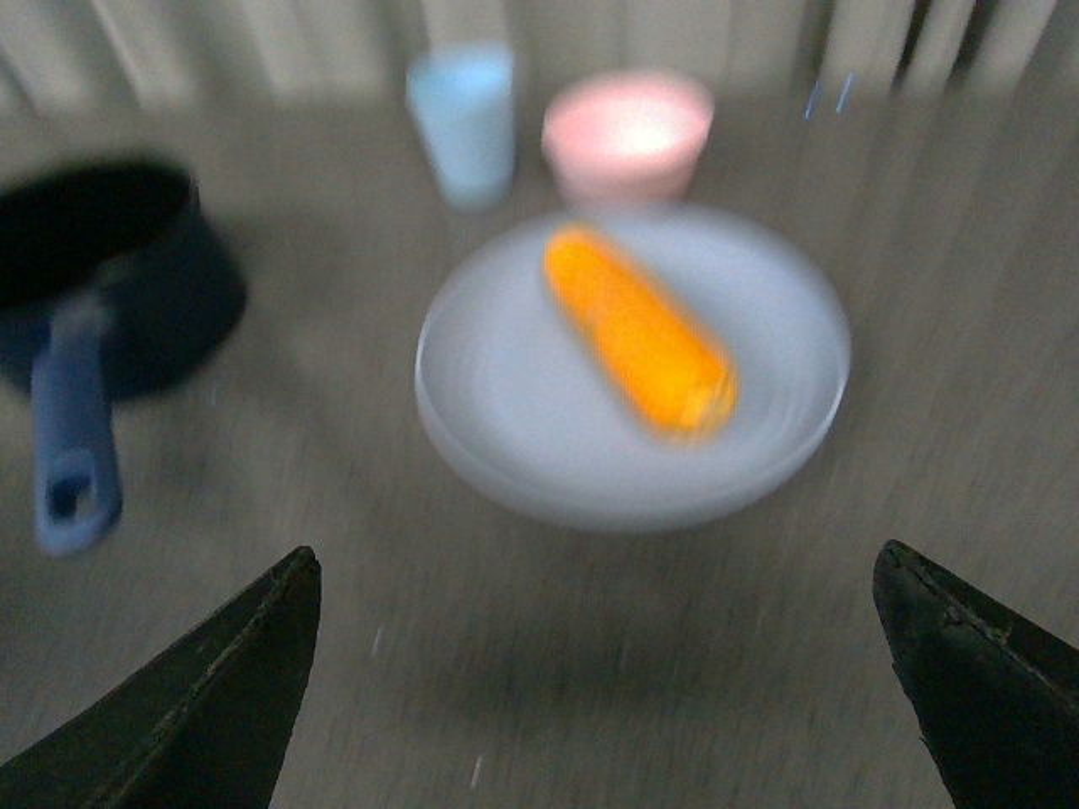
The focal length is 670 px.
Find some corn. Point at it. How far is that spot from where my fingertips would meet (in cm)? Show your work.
Where the fingertips would meet: pixel (592, 563), depth ≈ 10.0 cm
Corn: pixel (676, 375), depth ≈ 31.0 cm
Ahead = object depth - fingertip depth = 31.0 - 10.0 = 21.0 cm
Right of the fingertips ≈ 5.5 cm
Down from the fingertips ≈ -4.0 cm
Total distance = sqrt(ahead^2 + right^2 + down^2) = sqrt(21.0^2 + 5.5^2 + (-4.0)^2) = 22.1 cm
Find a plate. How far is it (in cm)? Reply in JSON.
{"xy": [523, 413], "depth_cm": 36.1}
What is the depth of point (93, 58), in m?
0.700
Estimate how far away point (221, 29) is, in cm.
66.8
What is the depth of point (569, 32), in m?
0.611
